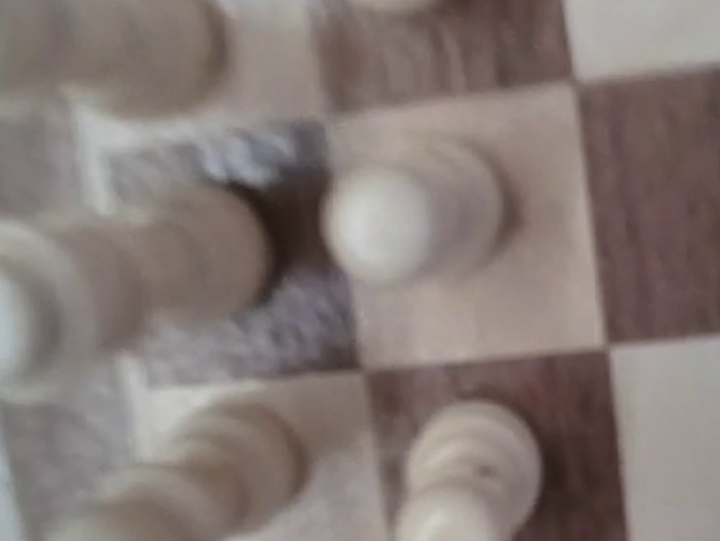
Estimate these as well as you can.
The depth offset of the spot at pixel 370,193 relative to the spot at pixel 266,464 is -2.9 cm.
